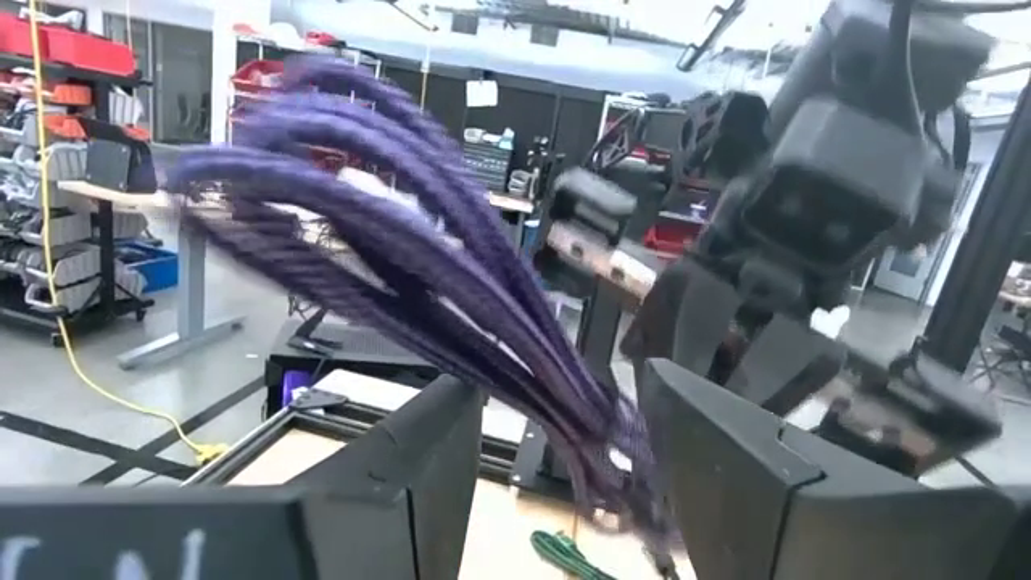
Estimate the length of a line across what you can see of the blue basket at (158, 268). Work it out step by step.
Physical size ≈ 28.7 cm
Edge pixels: (148, 245), (148, 292)
Apparent size = 292 − 245 = 47 px
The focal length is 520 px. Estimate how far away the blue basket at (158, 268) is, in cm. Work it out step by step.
Distance = focal length × physical size / apparent size = 520 × 28.7 / 47 = 317.5 cm
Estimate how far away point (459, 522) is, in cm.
8.3
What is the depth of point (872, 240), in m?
0.179
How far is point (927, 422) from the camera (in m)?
0.191
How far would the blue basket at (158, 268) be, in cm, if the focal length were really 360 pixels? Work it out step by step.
Distance = focal length × physical size / apparent size = 360 × 28.7 / 47 = 219.8 cm
